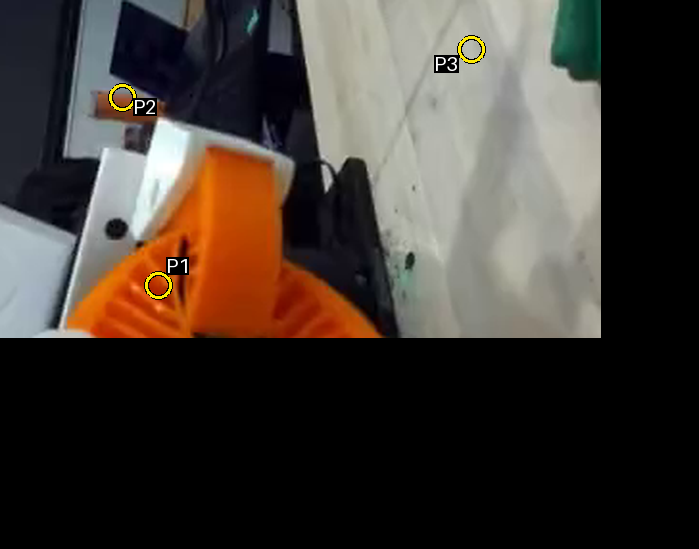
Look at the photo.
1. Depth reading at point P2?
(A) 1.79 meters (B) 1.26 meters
A
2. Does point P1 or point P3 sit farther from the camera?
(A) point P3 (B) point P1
A
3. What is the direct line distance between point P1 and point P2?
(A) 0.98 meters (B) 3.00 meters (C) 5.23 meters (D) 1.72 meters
D
